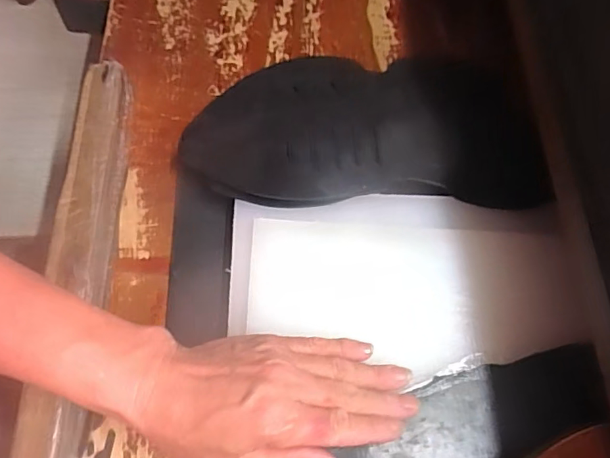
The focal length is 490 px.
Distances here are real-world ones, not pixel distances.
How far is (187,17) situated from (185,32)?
2.0 centimetres

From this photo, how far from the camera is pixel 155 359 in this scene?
0.992ft

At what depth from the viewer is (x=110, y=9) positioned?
1.613 feet

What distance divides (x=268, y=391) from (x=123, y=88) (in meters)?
0.310

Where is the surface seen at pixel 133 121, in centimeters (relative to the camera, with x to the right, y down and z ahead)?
(-15.7, -9.8, 44.9)

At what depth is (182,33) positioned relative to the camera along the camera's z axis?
48.8 cm

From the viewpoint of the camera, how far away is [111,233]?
406mm

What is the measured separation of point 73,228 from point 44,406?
0.130 meters

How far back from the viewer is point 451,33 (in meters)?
0.510

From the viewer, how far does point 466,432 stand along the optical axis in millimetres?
329

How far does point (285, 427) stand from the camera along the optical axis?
277mm

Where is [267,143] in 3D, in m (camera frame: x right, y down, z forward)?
(-0.031, -0.070, 0.403)

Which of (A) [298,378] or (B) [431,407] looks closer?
(A) [298,378]

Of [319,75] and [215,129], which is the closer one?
[215,129]

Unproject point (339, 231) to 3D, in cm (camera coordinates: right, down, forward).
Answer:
(2.7, 0.2, 38.0)

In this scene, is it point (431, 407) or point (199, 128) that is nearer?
point (431, 407)

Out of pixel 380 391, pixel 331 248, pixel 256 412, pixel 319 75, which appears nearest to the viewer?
pixel 256 412

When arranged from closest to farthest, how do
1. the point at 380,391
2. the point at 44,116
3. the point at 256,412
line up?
the point at 256,412 < the point at 380,391 < the point at 44,116

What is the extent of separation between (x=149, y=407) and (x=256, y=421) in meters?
0.064

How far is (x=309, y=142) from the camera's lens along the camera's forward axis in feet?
1.348

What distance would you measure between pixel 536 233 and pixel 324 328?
0.191 metres

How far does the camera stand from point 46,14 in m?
0.756

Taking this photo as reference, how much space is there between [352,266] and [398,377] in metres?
0.086
